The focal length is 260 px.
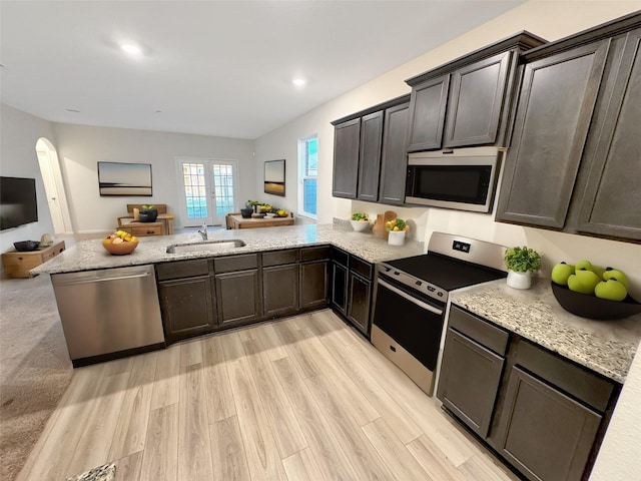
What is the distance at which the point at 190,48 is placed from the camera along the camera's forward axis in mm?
2385

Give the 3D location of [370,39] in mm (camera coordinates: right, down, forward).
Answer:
(413, -1672, 2172)

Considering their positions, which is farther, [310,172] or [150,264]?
[310,172]

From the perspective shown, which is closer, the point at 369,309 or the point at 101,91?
the point at 369,309

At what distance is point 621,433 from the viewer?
32.1 inches

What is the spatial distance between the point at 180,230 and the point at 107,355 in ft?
18.5

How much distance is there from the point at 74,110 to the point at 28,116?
40.1 inches

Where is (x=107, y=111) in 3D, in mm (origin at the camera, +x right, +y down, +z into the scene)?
(-3830, -2316, 4695)

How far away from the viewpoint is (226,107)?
432cm

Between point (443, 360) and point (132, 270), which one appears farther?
point (132, 270)

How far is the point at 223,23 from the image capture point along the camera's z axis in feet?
6.57

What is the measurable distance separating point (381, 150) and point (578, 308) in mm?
1842

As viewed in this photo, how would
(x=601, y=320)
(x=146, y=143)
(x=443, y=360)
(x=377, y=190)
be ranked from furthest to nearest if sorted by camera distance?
(x=146, y=143) > (x=377, y=190) > (x=443, y=360) > (x=601, y=320)

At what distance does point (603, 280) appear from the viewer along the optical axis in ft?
4.49

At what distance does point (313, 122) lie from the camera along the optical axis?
14.2 feet

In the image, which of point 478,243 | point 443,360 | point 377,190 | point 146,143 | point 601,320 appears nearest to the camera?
point 601,320

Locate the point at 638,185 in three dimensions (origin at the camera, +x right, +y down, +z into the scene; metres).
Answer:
(1.34, -0.23, 1.10)

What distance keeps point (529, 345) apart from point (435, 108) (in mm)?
1594

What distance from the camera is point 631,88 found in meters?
1.10

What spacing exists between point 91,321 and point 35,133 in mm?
5469

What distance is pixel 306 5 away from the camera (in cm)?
177

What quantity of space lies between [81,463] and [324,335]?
181 centimetres

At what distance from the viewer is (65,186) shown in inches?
242
